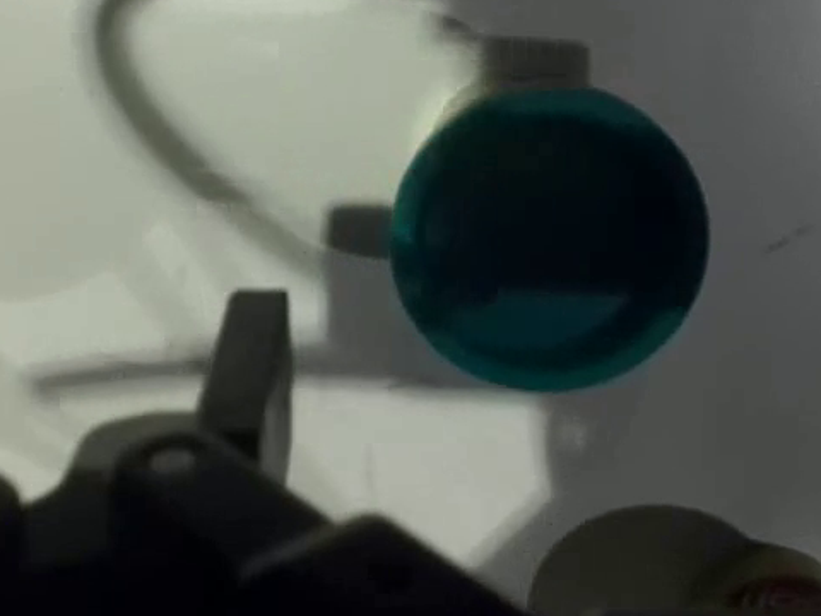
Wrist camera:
width of the teal-lidded cup at (x=551, y=209) in scene: 0.05 m
the teal-lidded cup at (x=551, y=209) z-depth: 0.20 m
